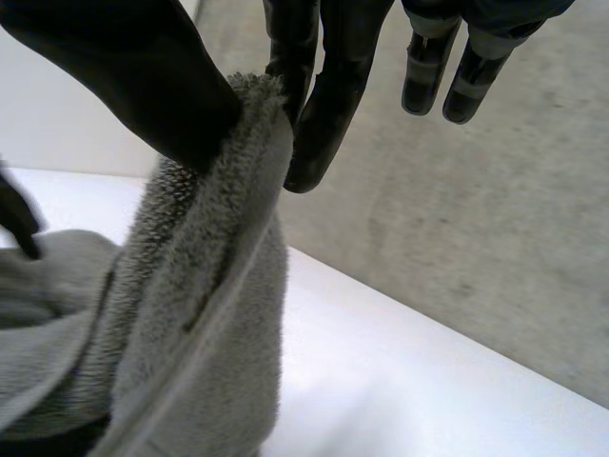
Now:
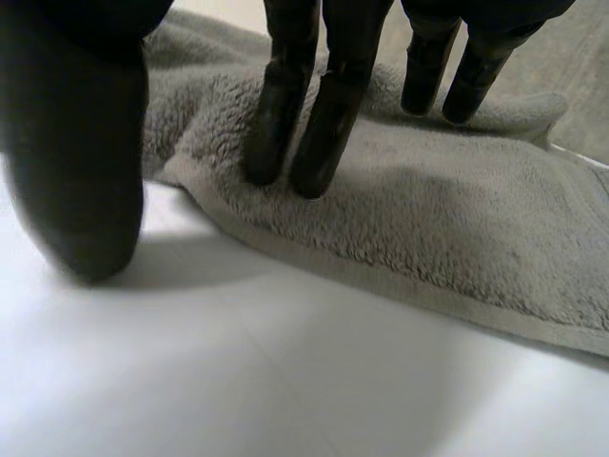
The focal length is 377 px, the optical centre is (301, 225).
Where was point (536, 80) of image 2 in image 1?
[337, 233]
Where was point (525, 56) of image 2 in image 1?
[329, 217]
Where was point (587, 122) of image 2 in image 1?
[369, 264]
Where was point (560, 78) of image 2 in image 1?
[351, 234]
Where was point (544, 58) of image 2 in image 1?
[340, 220]
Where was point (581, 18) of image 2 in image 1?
[357, 199]
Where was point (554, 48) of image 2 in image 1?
[345, 214]
